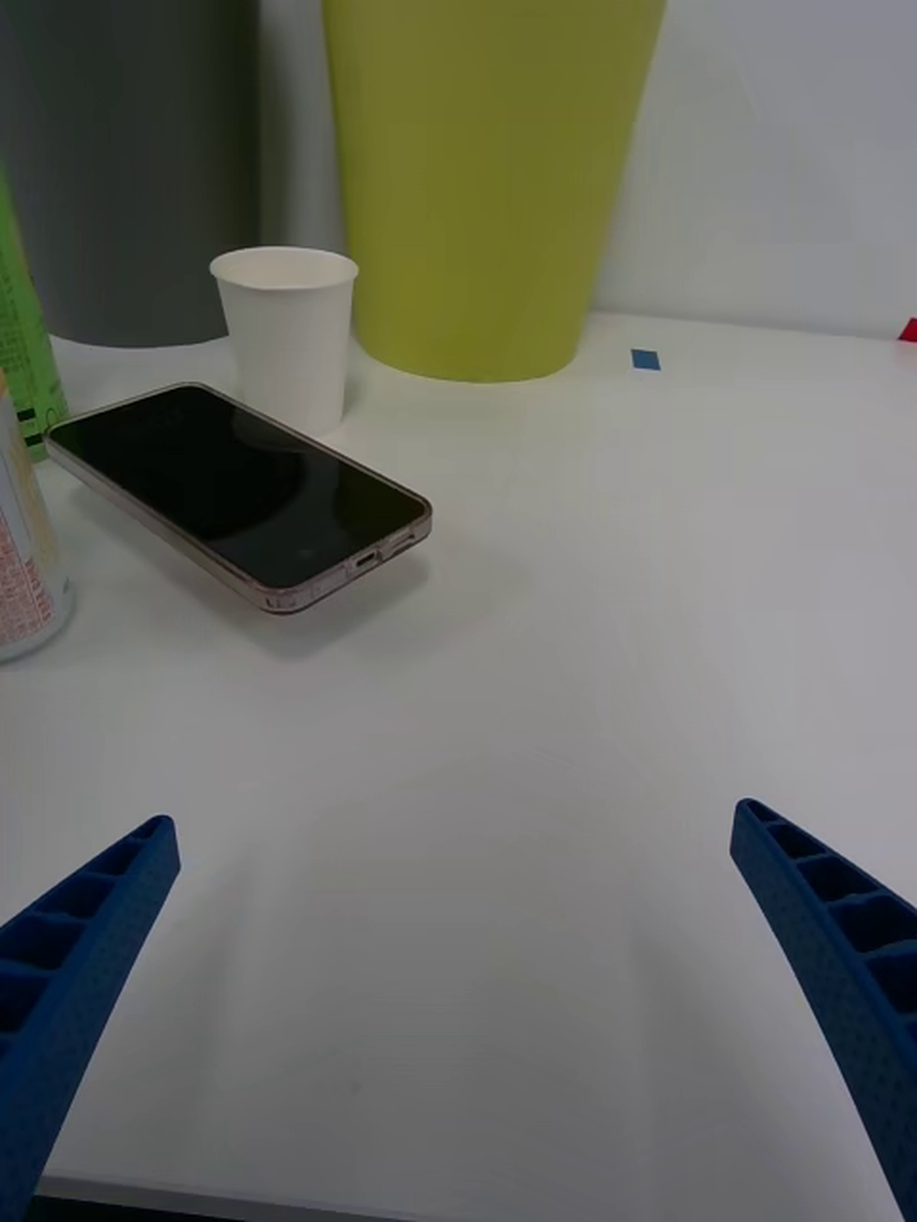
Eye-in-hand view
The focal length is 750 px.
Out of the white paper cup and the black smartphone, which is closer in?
the black smartphone
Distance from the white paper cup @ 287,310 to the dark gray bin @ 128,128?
174 millimeters
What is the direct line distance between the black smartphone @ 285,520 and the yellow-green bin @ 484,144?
254 millimeters
